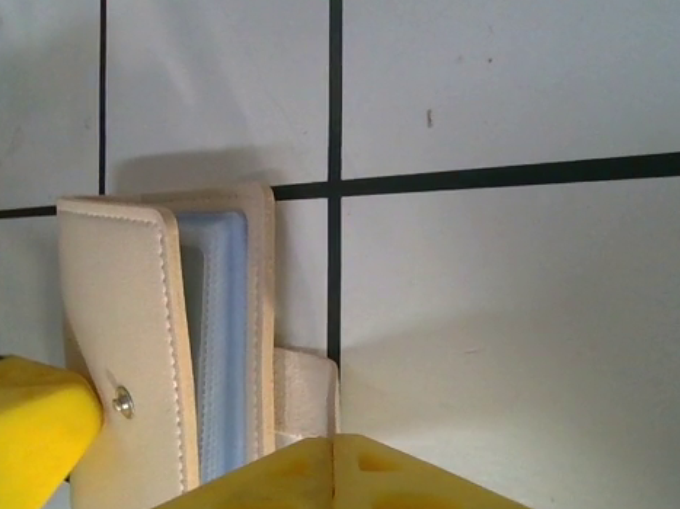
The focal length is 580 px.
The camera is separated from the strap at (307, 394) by 13.9 centimetres.
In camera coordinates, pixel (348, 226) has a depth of 13.4 centimetres.
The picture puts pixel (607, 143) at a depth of 10.1 centimetres.
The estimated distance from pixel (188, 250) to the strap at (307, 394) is 4.8 centimetres.
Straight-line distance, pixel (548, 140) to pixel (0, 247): 22.9 centimetres.
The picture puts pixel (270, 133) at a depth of 14.8 centimetres.
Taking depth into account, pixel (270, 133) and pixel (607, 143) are 8.1 centimetres apart.
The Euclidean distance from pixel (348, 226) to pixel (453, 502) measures 7.5 centimetres.
